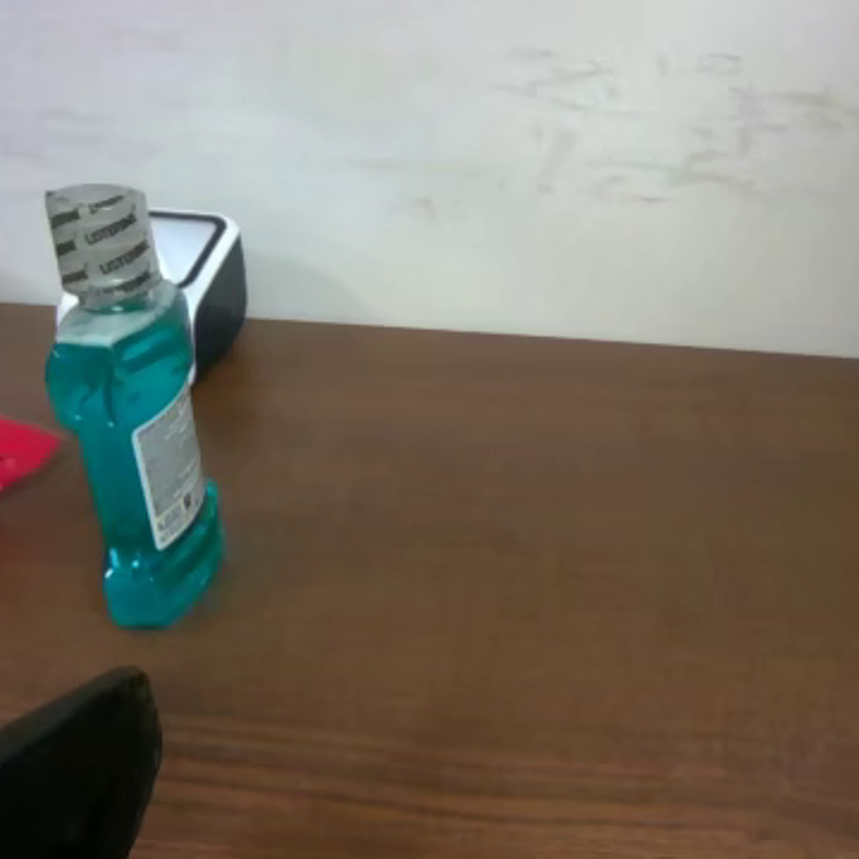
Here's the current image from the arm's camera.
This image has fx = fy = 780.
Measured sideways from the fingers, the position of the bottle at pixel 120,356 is 15 centimeters left.
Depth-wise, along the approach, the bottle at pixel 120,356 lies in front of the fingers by 18 centimeters.
